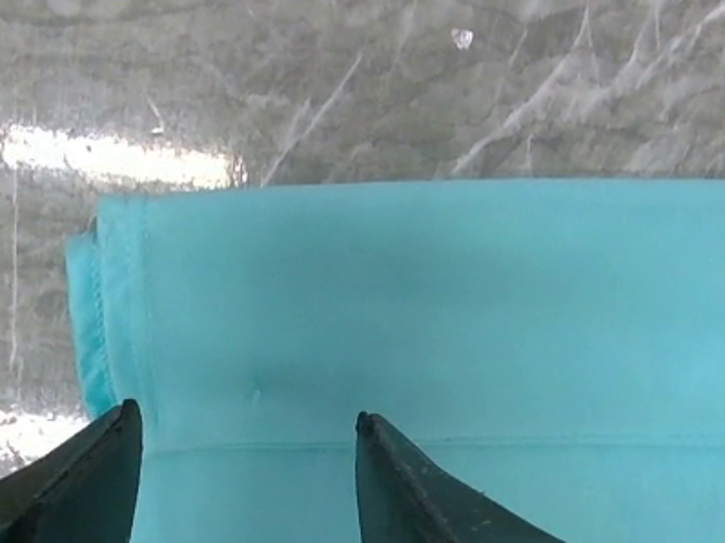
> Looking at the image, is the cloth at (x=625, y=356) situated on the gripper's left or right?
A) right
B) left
A
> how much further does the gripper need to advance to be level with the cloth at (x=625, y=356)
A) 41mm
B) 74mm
B
